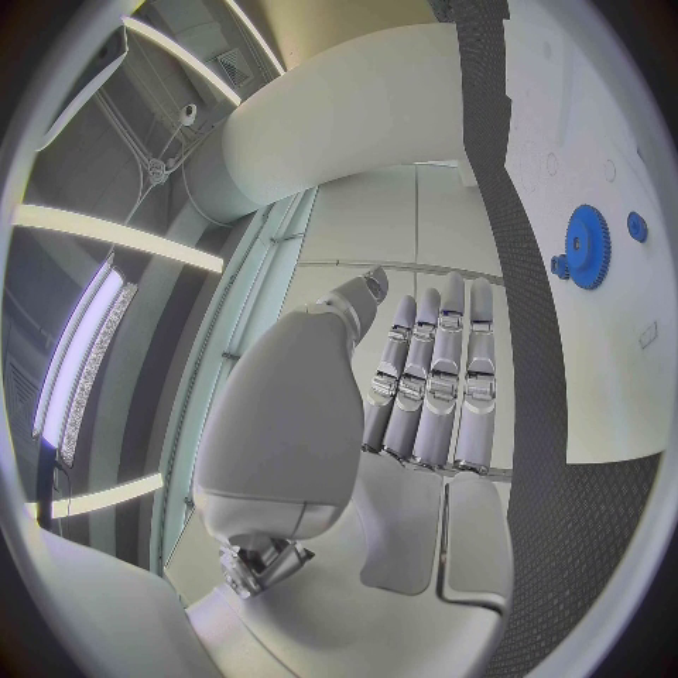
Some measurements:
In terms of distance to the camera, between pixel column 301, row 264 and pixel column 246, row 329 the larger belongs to pixel column 246, row 329.
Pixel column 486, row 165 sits 0.3 m from the camera.
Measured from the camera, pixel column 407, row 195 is 1.3 m away.
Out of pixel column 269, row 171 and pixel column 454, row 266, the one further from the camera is pixel column 269, row 171.
